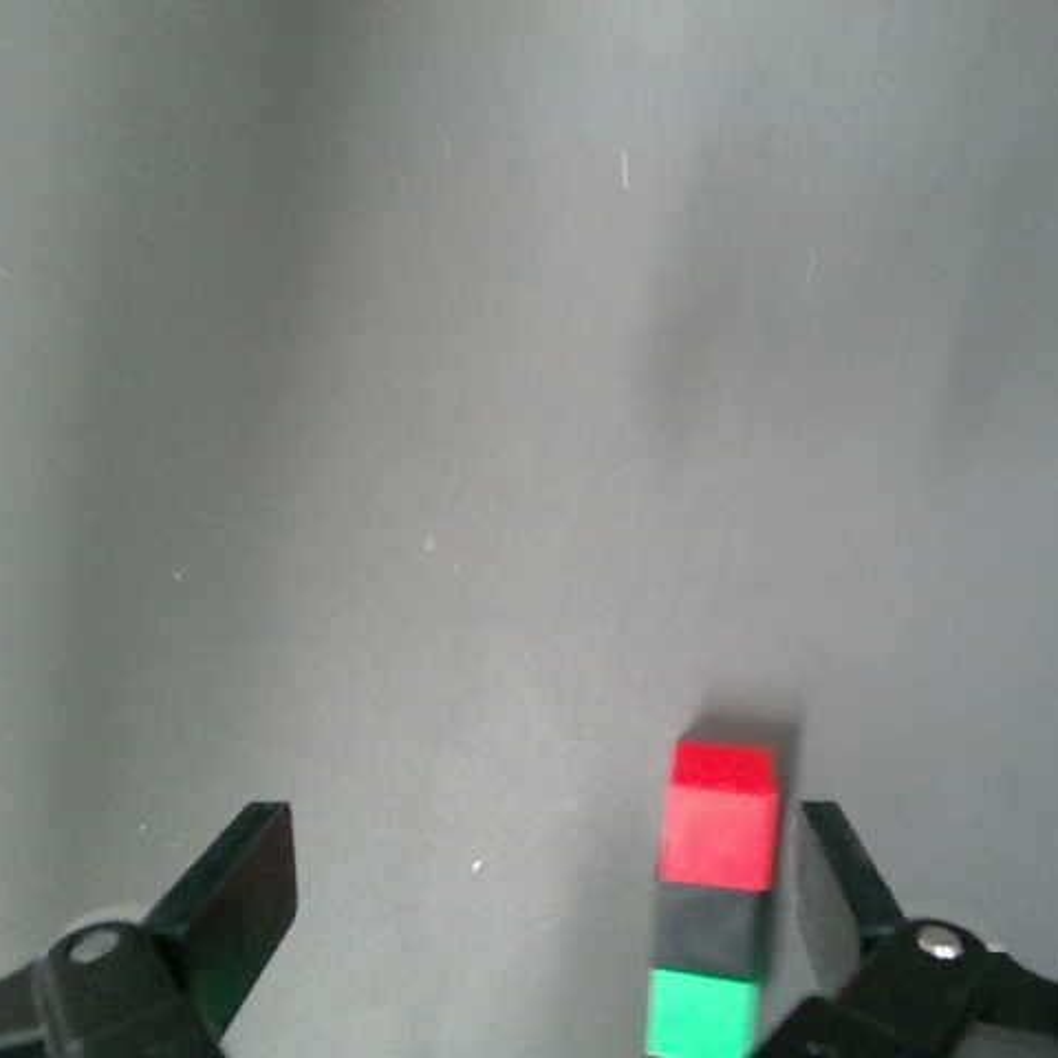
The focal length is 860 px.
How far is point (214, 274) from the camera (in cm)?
31.7
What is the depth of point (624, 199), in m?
0.291
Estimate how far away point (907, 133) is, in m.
0.275
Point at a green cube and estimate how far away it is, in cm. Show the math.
Position in the image: (697, 1015)
Endpoints: (650, 1012), (757, 1019)
Apparent size = √((757 − 650)² + (1019 − 1012)²) = 107 px
Actual size ≈ 3.7 cm
Distance = focal length × actual size ÷ apparent size = 860 × 3.7 ÷ 107 = 29.7 cm
